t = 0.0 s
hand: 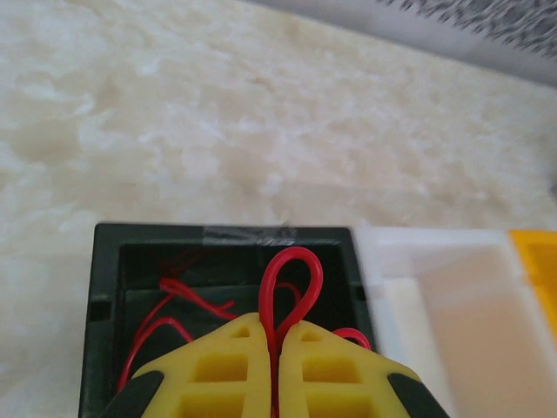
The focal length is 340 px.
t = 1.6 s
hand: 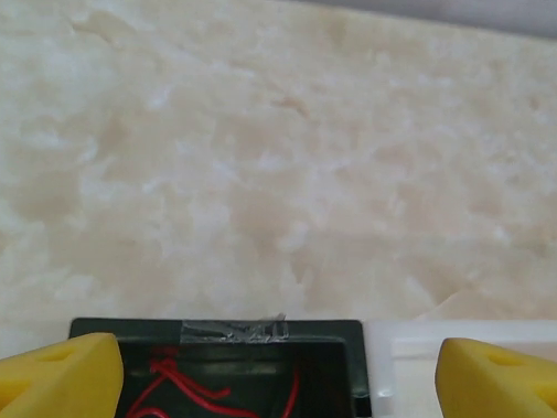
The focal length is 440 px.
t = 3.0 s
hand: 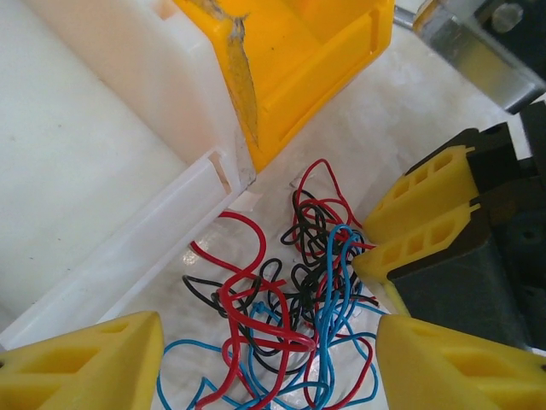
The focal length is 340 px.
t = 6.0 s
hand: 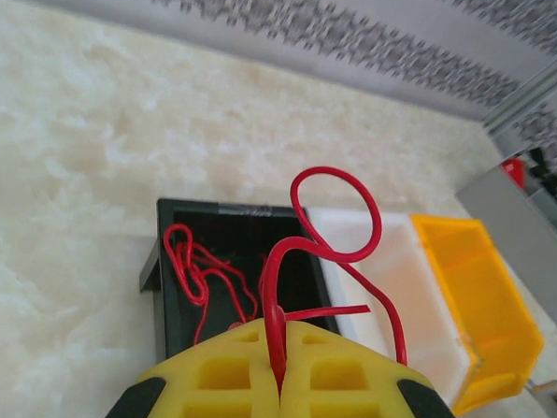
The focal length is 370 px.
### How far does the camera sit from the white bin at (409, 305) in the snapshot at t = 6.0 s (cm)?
34.1 cm

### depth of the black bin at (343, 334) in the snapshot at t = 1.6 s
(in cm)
18.6 cm

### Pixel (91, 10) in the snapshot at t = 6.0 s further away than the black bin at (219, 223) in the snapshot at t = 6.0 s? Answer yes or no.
yes

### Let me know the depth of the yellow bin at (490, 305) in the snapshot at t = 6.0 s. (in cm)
39.8 cm

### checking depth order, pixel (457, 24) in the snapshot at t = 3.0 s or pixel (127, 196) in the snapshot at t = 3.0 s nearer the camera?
pixel (457, 24) in the snapshot at t = 3.0 s

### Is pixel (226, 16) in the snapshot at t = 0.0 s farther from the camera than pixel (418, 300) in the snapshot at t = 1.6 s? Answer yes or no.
yes

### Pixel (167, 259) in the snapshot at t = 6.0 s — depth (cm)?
22.7 cm

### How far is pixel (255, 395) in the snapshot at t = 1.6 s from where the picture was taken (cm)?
23.9 cm

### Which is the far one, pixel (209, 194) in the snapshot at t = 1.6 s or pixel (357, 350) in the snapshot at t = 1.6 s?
pixel (209, 194) in the snapshot at t = 1.6 s

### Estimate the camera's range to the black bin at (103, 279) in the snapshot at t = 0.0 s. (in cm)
12.6 cm

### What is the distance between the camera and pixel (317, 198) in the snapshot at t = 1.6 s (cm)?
30.0 cm

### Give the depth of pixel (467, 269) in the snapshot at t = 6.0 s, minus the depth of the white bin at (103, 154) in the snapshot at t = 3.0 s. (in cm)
25.9 cm

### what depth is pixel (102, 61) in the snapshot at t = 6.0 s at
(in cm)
38.9 cm

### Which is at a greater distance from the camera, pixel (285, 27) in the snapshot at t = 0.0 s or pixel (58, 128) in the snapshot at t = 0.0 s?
pixel (285, 27) in the snapshot at t = 0.0 s

